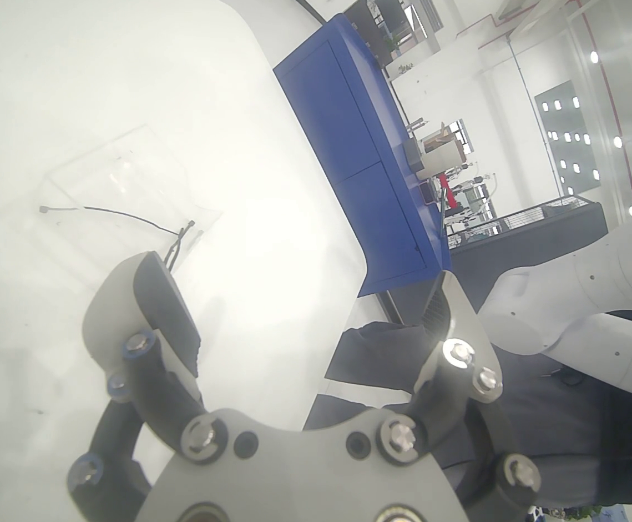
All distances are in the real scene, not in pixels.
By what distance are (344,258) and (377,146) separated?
277mm

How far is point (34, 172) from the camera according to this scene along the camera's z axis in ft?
0.528

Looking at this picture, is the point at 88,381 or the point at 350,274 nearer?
the point at 88,381

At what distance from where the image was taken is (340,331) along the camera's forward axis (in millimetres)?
427

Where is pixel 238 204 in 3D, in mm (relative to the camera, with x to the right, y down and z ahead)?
(-96, -70, 324)

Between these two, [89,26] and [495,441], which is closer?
[495,441]

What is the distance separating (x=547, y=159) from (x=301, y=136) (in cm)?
681.6

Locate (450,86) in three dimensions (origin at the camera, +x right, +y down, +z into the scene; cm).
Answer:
(281.9, -364.1, 544.0)

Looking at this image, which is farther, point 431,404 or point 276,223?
point 276,223

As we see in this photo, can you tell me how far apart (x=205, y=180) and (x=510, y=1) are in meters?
7.347

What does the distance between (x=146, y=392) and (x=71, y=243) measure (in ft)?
0.555

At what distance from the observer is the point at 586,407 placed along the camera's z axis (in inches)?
17.87

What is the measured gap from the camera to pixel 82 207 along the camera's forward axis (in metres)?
0.181

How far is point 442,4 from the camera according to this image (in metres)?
4.573

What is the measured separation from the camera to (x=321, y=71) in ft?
1.880

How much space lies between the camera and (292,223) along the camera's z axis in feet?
1.348

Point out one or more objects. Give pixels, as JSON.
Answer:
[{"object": "clear plastic sheet", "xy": [127, 157]}]

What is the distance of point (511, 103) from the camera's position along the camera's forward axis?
517.1cm
